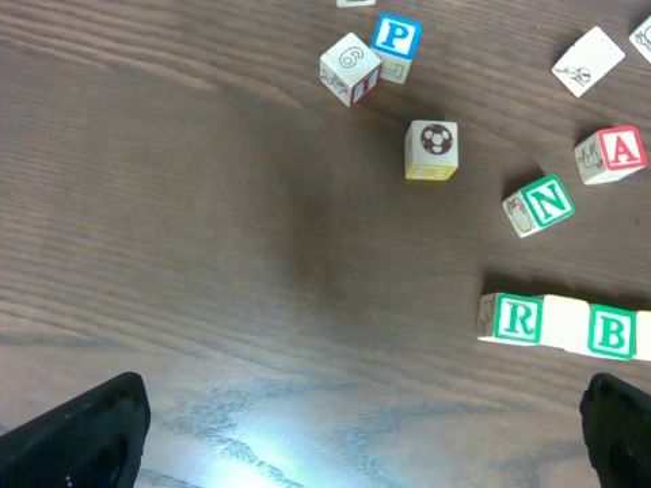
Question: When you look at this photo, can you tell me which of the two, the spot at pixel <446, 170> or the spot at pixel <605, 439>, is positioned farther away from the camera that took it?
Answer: the spot at pixel <446, 170>

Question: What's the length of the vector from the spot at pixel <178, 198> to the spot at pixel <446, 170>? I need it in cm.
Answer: 17.9 cm

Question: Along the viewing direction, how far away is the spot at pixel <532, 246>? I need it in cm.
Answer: 29.7 cm

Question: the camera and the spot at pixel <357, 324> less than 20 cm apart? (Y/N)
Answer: N

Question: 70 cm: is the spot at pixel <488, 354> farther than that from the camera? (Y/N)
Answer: N

